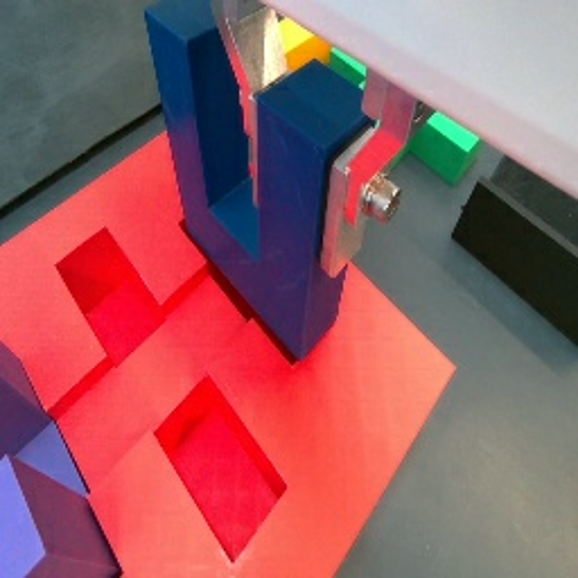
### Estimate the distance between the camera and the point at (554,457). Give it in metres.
0.224 m

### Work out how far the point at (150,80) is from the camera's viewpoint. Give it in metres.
0.347 m

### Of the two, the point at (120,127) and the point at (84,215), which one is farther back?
The point at (120,127)

